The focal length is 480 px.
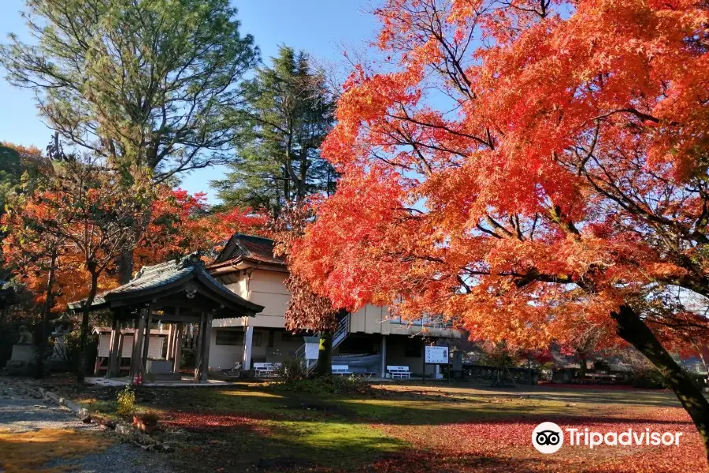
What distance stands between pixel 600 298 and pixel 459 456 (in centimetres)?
322

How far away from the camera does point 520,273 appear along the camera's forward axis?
24.2 feet

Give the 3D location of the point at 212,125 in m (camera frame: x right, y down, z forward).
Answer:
(-7.57, -5.89, 25.55)

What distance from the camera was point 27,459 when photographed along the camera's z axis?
614cm

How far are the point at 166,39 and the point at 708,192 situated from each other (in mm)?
23607

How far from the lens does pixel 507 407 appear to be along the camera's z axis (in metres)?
15.3

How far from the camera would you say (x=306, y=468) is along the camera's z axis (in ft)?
20.9

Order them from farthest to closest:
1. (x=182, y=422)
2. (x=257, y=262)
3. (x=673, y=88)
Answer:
1. (x=257, y=262)
2. (x=182, y=422)
3. (x=673, y=88)

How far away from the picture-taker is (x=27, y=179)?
47.5ft

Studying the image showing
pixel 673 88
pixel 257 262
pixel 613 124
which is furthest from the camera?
pixel 257 262

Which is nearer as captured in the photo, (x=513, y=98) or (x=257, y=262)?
(x=513, y=98)

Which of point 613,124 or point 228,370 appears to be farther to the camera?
point 228,370

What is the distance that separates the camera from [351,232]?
9633 mm

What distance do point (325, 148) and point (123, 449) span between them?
6.65 metres

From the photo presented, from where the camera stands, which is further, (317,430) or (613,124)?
(317,430)

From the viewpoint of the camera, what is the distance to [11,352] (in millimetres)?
19484

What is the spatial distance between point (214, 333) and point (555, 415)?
16252 mm

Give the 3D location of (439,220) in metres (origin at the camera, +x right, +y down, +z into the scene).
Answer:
(1.21, -0.23, 6.88)

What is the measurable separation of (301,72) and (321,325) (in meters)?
17.6

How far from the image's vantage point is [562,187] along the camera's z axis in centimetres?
676

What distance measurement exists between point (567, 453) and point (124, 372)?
16.9m

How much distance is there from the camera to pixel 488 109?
6.82 m

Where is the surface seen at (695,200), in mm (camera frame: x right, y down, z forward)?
(5181, -545, 7301)
